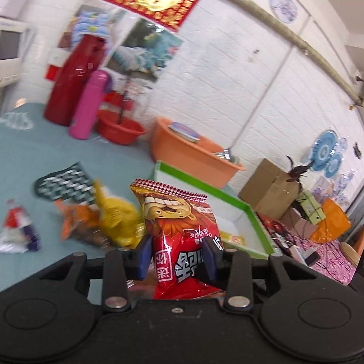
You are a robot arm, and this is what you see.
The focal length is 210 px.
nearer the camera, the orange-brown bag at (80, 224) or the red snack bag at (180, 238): The red snack bag
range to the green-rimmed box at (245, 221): 52.7 centimeters
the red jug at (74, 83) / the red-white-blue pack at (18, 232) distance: 48.3 centimeters
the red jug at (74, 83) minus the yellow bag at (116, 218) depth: 26.2 centimeters
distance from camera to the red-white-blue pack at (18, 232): 18.1 centimeters
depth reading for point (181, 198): 18.3 centimeters
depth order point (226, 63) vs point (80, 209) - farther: Point (226, 63)
